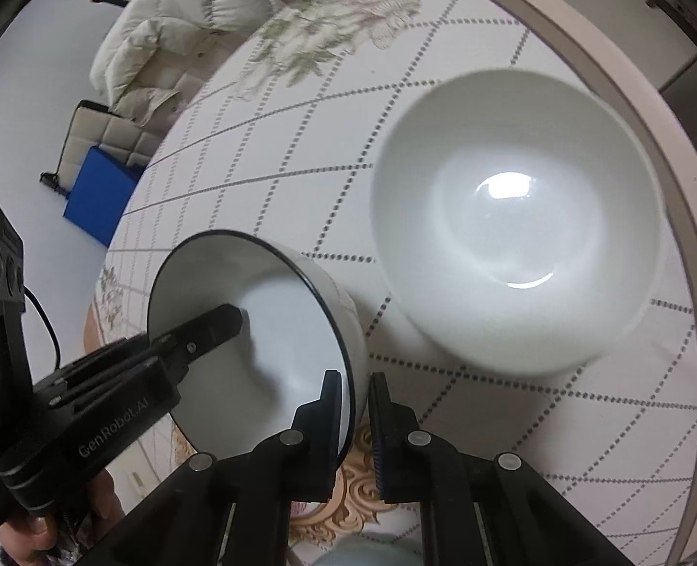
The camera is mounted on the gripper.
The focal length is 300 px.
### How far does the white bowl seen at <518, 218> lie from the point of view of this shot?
Roughly 12.9 cm

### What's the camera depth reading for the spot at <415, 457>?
Roughly 6.5 cm

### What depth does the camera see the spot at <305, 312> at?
Roughly 15.3 cm

